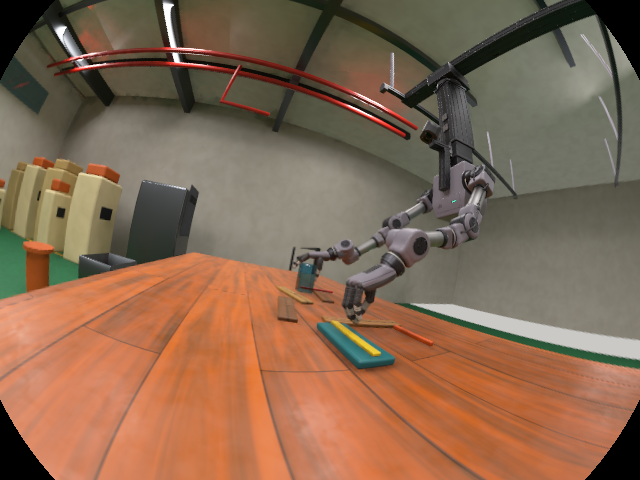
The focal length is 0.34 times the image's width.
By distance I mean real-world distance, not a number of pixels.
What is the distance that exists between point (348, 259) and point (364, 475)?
93.5 cm

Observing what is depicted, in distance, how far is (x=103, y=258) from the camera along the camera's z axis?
4.651 feet

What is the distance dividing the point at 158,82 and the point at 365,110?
5.176m

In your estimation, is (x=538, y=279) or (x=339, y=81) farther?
(x=538, y=279)

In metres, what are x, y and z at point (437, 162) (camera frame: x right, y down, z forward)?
(3.506, -2.312, 5.491)

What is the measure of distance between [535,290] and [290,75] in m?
8.937

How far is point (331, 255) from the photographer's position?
97.5 centimetres

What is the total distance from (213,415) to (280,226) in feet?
16.603

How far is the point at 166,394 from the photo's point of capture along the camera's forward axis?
13.7 centimetres

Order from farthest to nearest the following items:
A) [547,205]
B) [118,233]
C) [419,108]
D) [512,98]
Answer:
[547,205], [118,233], [512,98], [419,108]

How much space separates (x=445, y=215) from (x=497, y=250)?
7.712 m

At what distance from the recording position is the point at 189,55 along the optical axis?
8.530 ft

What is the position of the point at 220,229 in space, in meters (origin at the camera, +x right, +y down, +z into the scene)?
(-2.289, -0.242, 4.598)

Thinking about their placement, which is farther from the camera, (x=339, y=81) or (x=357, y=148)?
(x=357, y=148)

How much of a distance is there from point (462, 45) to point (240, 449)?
4.079 meters

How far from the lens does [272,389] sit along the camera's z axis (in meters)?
0.211

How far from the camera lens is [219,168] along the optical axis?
179.99 inches

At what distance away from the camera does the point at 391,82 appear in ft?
4.633

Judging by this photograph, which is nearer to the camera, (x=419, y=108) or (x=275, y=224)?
(x=419, y=108)

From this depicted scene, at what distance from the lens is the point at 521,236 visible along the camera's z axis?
5.113 metres

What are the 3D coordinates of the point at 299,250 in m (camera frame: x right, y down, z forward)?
(-0.502, 0.257, 5.263)

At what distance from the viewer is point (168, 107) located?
13.039ft

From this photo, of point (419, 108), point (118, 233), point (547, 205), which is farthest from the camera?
point (547, 205)
